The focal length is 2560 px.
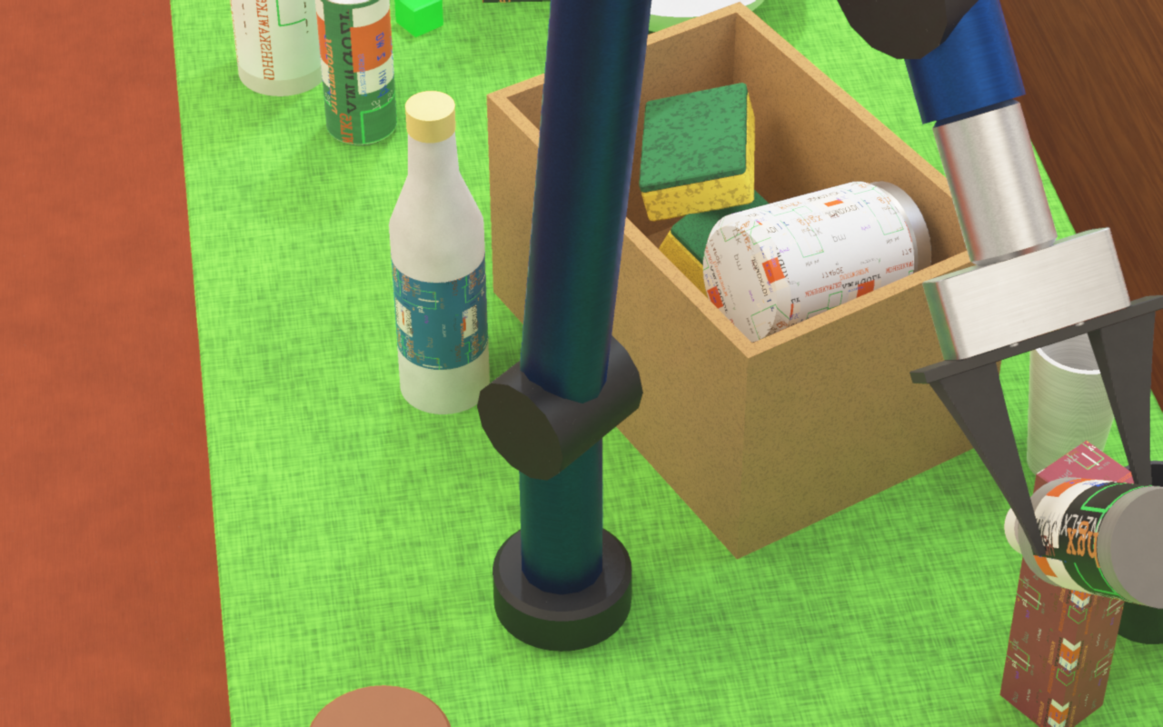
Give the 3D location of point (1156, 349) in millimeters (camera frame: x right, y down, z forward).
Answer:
(506, -12, 2257)

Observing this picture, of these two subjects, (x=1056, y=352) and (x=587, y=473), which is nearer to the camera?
(x=587, y=473)

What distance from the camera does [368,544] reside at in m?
1.607

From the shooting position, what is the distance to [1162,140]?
2.182 metres

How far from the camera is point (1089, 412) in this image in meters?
1.590

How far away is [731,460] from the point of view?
1.551m

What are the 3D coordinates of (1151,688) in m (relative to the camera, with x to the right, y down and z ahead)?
(0.338, 0.193, 1.519)

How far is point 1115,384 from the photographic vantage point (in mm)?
1208

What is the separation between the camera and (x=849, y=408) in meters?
1.567

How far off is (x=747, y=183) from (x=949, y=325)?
1.523 ft

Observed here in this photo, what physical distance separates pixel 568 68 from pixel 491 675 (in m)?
0.433

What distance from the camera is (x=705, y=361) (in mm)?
1532

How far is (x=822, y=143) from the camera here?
170.2 cm

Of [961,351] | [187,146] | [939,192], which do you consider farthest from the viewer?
[187,146]

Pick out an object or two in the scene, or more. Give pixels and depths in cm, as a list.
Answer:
- jar [812,254]: 155.0 cm
- sponge [698,153]: 165.5 cm

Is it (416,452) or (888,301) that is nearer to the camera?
(888,301)

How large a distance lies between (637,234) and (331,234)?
0.342 meters

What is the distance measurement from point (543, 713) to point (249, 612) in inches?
7.77
